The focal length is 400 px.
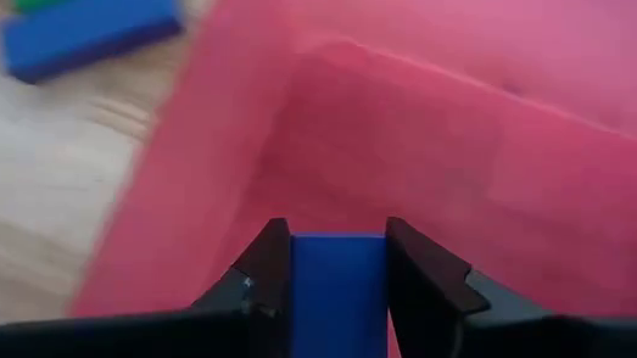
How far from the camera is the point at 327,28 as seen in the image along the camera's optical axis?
0.170 metres

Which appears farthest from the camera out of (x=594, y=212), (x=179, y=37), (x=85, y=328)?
(x=179, y=37)

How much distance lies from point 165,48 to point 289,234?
4.80 inches

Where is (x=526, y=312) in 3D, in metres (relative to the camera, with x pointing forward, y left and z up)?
(0.061, -0.032, -0.021)

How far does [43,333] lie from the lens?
3.5 centimetres

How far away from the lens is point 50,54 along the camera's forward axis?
0.158 meters

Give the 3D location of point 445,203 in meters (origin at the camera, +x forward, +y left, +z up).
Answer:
(0.156, -0.050, -0.010)

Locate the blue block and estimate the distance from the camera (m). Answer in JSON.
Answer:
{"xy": [337, 284], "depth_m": 0.089}

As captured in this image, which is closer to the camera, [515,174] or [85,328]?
[85,328]

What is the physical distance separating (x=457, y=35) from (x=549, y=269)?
0.329 ft

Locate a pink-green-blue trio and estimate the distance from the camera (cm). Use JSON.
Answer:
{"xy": [89, 4], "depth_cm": 15.9}

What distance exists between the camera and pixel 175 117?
16.8cm

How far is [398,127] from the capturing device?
16.2 cm

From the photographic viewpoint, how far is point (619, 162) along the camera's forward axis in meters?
0.154

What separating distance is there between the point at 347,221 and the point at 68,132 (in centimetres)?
12.7

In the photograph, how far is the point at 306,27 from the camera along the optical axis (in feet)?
0.560

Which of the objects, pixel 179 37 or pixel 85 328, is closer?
pixel 85 328

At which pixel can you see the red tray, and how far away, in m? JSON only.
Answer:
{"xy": [491, 132], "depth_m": 0.159}

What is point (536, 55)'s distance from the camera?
163mm
